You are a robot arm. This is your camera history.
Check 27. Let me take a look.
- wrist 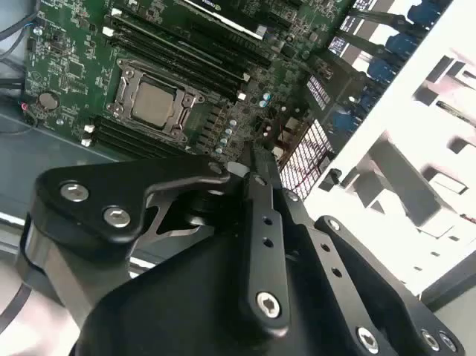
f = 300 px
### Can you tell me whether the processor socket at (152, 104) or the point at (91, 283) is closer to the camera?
the point at (91, 283)

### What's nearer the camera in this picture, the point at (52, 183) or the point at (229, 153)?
the point at (52, 183)

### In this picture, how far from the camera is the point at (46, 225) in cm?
6.9cm

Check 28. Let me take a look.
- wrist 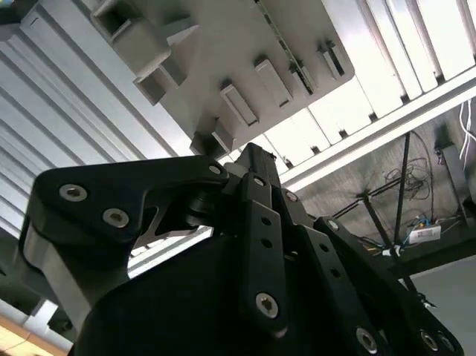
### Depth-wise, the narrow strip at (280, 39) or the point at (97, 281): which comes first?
the point at (97, 281)

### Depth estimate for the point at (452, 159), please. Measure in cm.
123.6cm

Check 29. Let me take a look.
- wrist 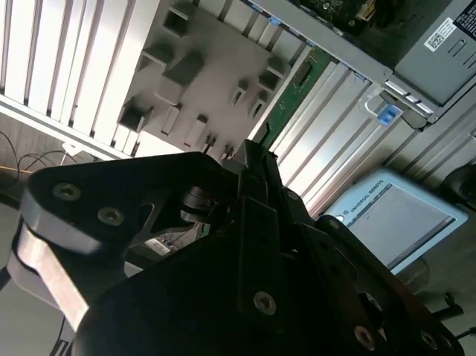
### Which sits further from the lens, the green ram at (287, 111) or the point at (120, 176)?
the green ram at (287, 111)

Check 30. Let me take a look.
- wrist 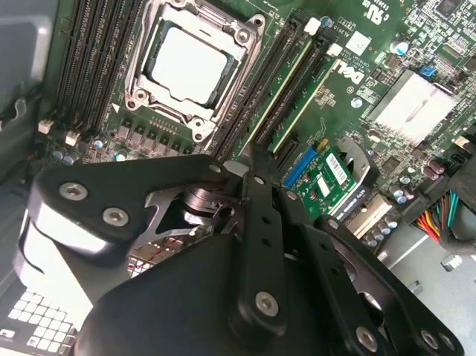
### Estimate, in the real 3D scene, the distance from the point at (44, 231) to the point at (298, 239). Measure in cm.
7.5cm

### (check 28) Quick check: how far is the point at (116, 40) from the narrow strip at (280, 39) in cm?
18.1cm

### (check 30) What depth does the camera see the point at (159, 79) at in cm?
20.7cm

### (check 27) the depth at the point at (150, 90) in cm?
32.9cm

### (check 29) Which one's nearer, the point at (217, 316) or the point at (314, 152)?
the point at (217, 316)

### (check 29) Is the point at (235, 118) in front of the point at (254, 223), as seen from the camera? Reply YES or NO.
NO

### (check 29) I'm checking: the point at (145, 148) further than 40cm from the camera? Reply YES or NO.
YES

